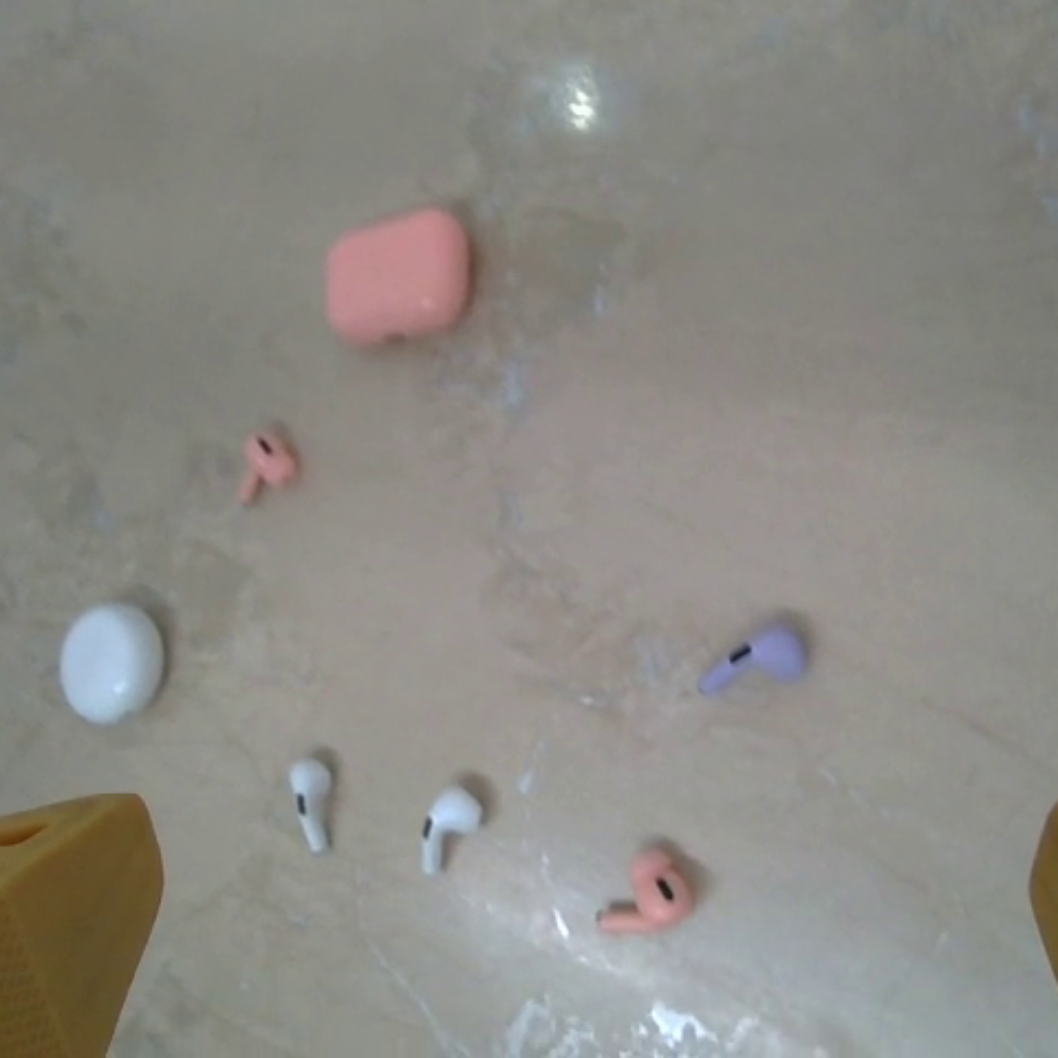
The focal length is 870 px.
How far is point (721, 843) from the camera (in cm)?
25.1
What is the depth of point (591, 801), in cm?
27.1
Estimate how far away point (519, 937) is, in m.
0.276
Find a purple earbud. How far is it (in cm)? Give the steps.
Position in the image: (776, 651)
Edge pixels: (719, 662), (806, 647)
Size in the image = √((806 − 719)² + (662 − 647)²) = 88 px
Actual size ≈ 2.4 cm
Depth = focal length × actual size / size in the image = 870 × 2.4 / 88 = 23.7 cm
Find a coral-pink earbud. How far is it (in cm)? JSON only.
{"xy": [664, 898], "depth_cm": 24.8}
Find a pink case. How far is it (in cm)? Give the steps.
Position in the image: (400, 274)
Edge pixels: (388, 221), (407, 336)
Size in the image = √((407 − 388)² + (336 − 221)²) = 117 px
Actual size ≈ 4.3 cm
Depth = focal length × actual size / size in the image = 870 × 4.3 / 117 = 32.0 cm
